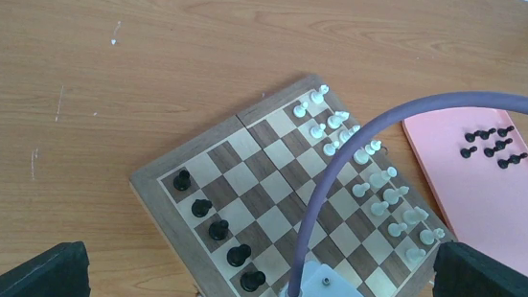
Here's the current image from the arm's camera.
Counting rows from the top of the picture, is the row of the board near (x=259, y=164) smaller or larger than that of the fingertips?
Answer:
smaller
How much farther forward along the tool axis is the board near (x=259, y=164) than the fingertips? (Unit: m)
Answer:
approx. 0.304 m
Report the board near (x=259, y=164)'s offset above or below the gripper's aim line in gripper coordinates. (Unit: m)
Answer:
0.146 m down
